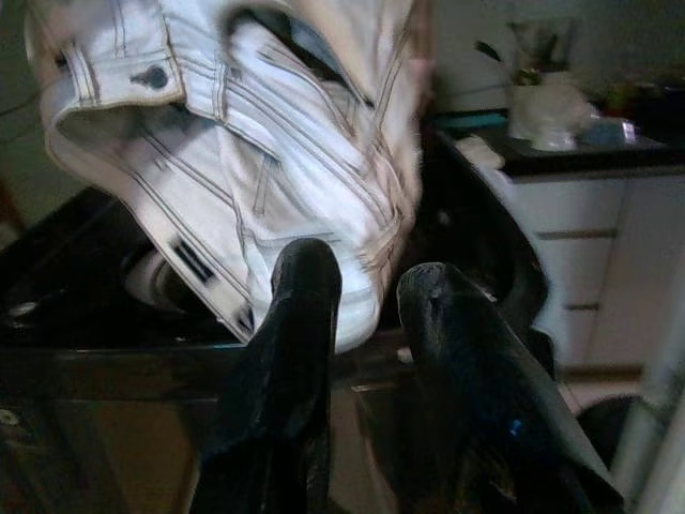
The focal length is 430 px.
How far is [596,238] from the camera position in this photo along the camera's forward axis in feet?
3.16

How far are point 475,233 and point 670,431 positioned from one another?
0.24 meters

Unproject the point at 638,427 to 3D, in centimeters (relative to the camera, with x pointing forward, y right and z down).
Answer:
(36.3, 24.8, 14.6)

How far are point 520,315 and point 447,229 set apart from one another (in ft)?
0.58

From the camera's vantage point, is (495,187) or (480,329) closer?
(480,329)

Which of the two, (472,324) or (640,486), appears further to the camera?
(640,486)

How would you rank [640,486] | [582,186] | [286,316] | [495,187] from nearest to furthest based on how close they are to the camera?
[286,316] → [640,486] → [495,187] → [582,186]

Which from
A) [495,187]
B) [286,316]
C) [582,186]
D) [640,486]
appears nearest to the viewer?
[286,316]

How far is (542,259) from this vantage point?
409 mm

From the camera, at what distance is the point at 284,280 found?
9.0cm

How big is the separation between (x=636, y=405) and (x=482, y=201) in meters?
0.25

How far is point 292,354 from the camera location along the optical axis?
0.07 meters

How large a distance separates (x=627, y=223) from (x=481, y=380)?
1055mm

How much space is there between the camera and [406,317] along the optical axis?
9.0 cm

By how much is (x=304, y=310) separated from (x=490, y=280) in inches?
14.50

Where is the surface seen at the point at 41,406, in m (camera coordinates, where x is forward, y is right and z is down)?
(0.411, -0.286, 0.146)

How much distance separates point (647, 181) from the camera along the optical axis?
0.88 metres

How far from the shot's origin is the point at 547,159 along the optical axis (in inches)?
35.58

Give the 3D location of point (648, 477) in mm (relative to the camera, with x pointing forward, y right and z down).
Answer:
(357, 251, 184)

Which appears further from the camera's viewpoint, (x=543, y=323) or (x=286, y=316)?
(x=543, y=323)

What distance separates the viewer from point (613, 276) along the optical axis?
1.00 meters

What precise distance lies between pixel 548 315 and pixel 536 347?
3.0 centimetres

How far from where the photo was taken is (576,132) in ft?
3.08
